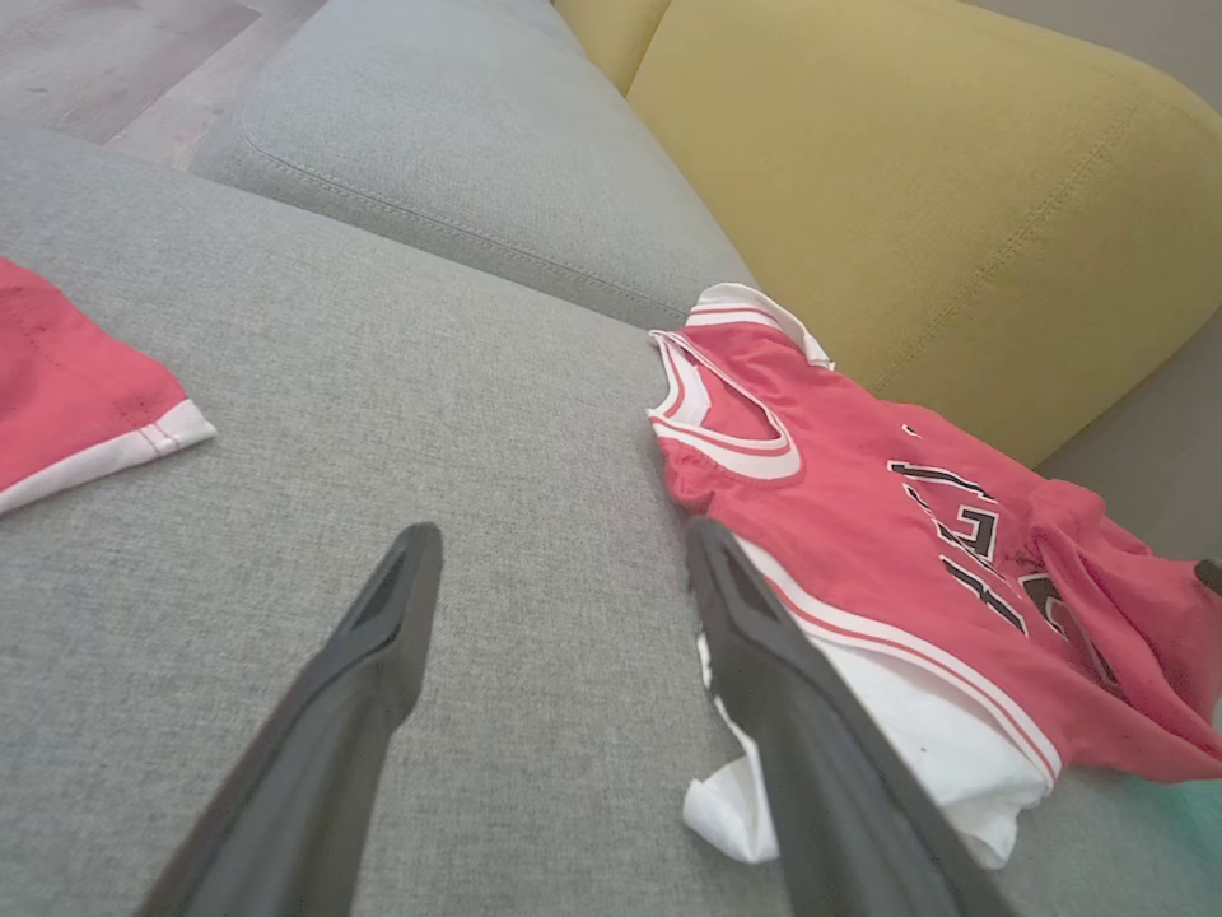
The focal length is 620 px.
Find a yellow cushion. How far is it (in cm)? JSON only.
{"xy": [987, 199], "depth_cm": 52.7}
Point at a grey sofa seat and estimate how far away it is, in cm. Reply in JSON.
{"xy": [433, 122], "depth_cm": 53.8}
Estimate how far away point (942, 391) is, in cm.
60.4
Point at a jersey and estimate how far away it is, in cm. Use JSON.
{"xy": [1026, 645], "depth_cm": 23.7}
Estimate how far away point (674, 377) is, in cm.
33.9
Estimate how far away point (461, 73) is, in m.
0.663
